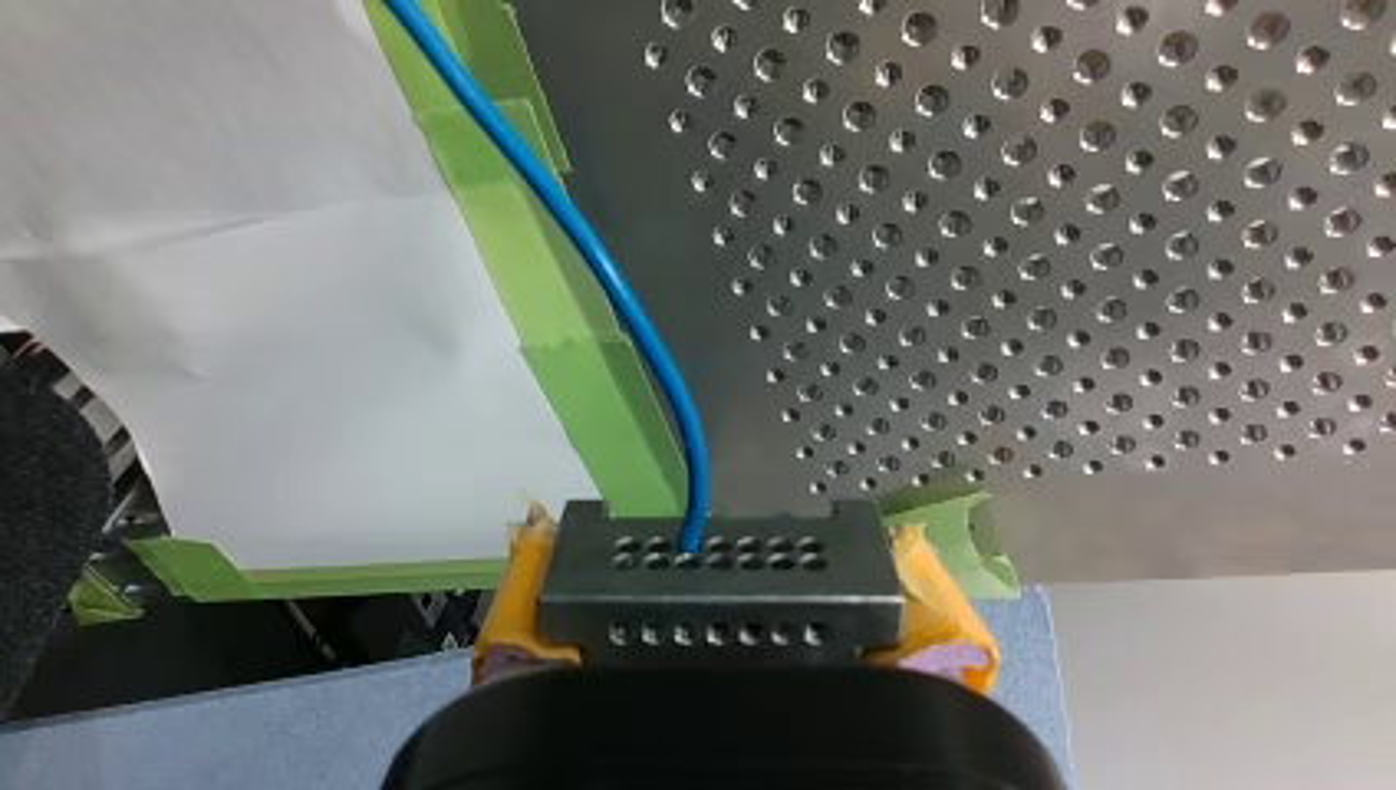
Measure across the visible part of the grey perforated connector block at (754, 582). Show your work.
Real span ≈ 3.9 cm
Opposite edges: (548, 582), (897, 582)
Span in the image = 897 - 548 = 349 px
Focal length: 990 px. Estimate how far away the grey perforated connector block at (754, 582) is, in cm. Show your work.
Depth = focal length · real span / span in the image = 990 · 3.9 / 349 = 11.1 cm
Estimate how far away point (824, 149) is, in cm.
28.7
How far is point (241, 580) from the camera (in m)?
0.544
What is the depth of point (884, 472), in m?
0.378
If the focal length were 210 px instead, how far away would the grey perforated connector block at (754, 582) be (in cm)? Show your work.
Depth = focal length · real span / span in the image = 210 · 3.9 / 349 = 2.3 cm
